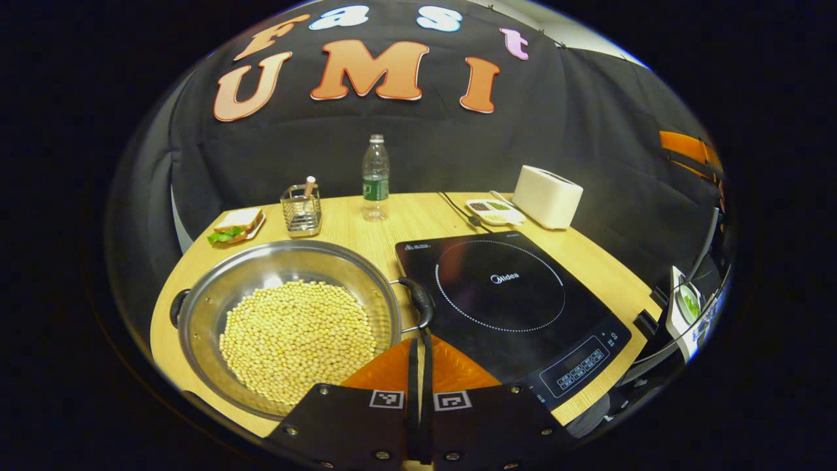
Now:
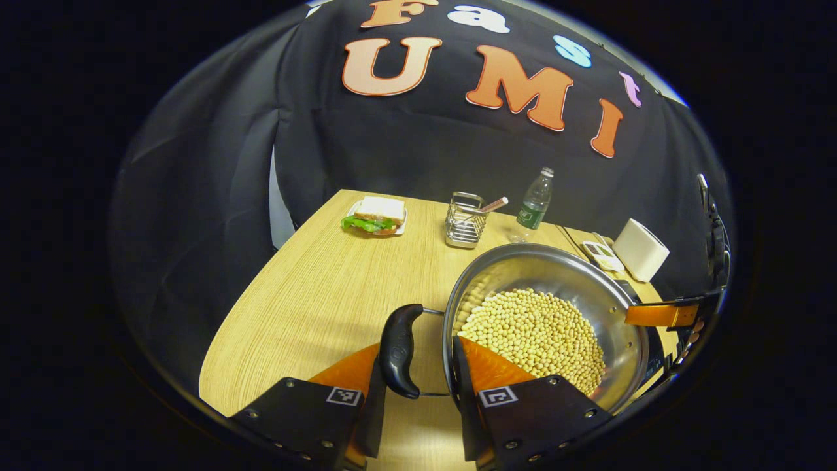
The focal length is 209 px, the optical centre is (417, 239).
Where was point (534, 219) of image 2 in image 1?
[375, 190]
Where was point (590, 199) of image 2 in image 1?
[477, 159]
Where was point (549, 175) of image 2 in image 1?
[378, 141]
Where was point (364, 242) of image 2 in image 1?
[223, 252]
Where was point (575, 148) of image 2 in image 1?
[441, 112]
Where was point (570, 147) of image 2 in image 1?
[434, 112]
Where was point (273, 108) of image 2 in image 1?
[167, 152]
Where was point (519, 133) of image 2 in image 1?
[372, 113]
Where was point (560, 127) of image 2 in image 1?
[416, 95]
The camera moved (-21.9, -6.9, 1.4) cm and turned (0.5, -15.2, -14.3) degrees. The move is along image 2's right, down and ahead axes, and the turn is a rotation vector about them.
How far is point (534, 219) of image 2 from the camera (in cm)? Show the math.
In image 1: (375, 190)
Lens distortion: too large to triangulate
Depth ≈ 44.5 cm
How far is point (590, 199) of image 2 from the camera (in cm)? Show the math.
In image 1: (477, 159)
Lens distortion: too large to triangulate
Depth ≈ 63.2 cm
